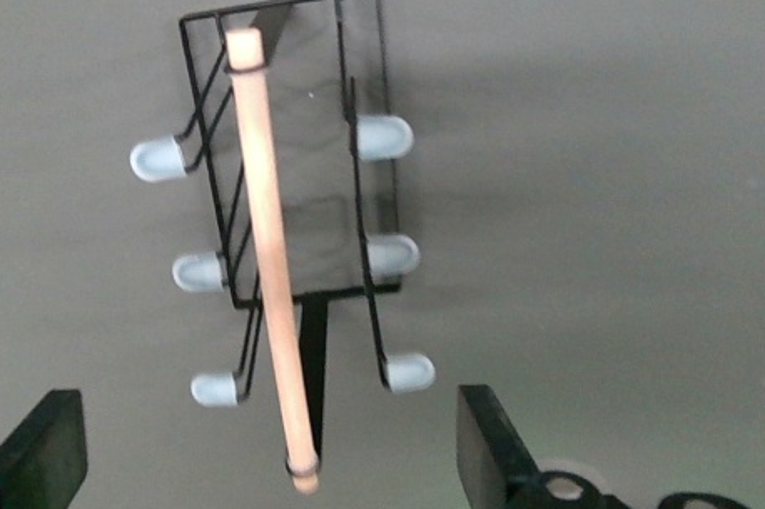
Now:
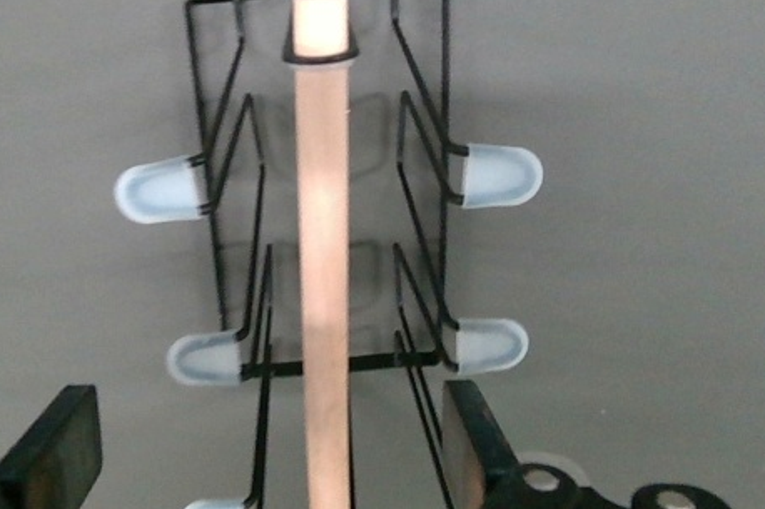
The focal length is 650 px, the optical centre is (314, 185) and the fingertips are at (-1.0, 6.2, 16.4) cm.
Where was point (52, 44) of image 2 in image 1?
[82, 57]
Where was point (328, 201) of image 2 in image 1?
[261, 172]
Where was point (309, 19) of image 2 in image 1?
[235, 43]
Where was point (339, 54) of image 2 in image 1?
[258, 65]
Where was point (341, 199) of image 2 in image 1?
[270, 170]
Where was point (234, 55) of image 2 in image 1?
[217, 58]
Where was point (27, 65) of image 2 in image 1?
[65, 75]
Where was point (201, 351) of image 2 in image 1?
[194, 266]
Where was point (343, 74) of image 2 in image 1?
[262, 78]
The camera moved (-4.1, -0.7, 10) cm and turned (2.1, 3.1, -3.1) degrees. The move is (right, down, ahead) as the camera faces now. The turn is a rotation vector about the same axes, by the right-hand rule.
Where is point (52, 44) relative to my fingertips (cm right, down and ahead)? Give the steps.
Same point in image 1: (82, 57)
Lens distortion: small
Corrected for the turn = (82, 57) rotated by (-2.1, -3.1, 3.1) degrees = (50, 66)
Parallax in y = 66 − 44 = 22 px
Pixels from centre = 66 − 185 = -119 px
Depth = (focal length × move down − pixels from centre × move ahead) / parallax = (650 × (-0.7) − (-119) × 10) / 22 = (-455 − (-1190)) / 22 = 735 / 22 = 33.4 cm
Right of the camera = (x − centre x) × depth / focal length = (52 − 314) × 33.4 / 650 = -13.5 cm
Down from the camera = (y − centre y) × depth / focal length = (44 − 185) × 33.4 / 650 = -7.2 cm
From the fingertips = (right, down, depth) − fingertips = (-13.5, -7.2, 33.4) − (-1.0, 6.2, 16.4) = (-12.5, -13.4, 17.0) cm
Between the fingers? no
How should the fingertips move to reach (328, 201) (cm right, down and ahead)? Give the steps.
Same point in image 1: (261, 172)
Lens distortion: small
Corrected for the turn = (261, 172) rotated by (-2.1, -3.1, 3.1) degrees = (226, 192)
Parallax in x = 226 − 328 = -102 px
Pixels from centre = 226 − 314 = -88 px
Depth = (focal length × move right − pixels from centre × move ahead) / parallax = (650 × (-4.1) − (-88) × 10) / (-102) = (-2665 − (-880)) / (-102) = -1785 / (-102) = 17.5 cm
Right of the camera = (x − centre x) × depth / focal length = (328 − 314) × 17.5 / 650 = 0.4 cm
Down from the camera = (y − centre y) × depth / focal length = (201 − 185) × 17.5 / 650 = 0.4 cm
From the fingertips = (right, down, depth) − fingertips = (0.4, 0.4, 17.5) − (-1.0, 6.2, 16.4) = (1.4, -5.8, 1.1) cm
Between the fingers? no
